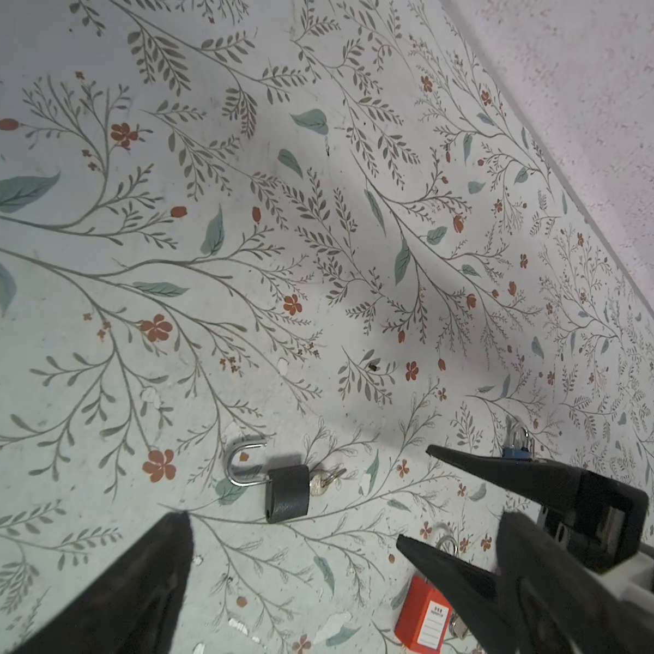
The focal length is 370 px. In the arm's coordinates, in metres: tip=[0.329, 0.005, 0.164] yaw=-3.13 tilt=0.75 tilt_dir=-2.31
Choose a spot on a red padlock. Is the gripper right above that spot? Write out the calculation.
Red padlock: pixel (421, 628)
Spot straight below the gripper: (202, 423)
Offset right in the picture ≈ 0.169 m
Offset up in the picture ≈ -0.170 m
Picture right, in the arm's axes = (cos(yaw), sin(yaw)) = (cos(-3.13), sin(-3.13)) = (-1.000, -0.012)
Picture up, in the arm's axes = (-sin(yaw), cos(yaw)) = (0.012, -1.000)
Move = offset right × picture right + offset up × picture up = 0.169 × (-1.000, -0.012) + (-0.170) × (0.012, -1.000) = (-0.171, 0.168) m
New position = tip + move = (0.329, 0.005) + (-0.171, 0.168) = (0.158, 0.173) m
Distance to move = √((-0.171)² + 0.168²) = 0.240 m
Lined up (within 0.02 m)? 0.240 ≥ 0.02, so no
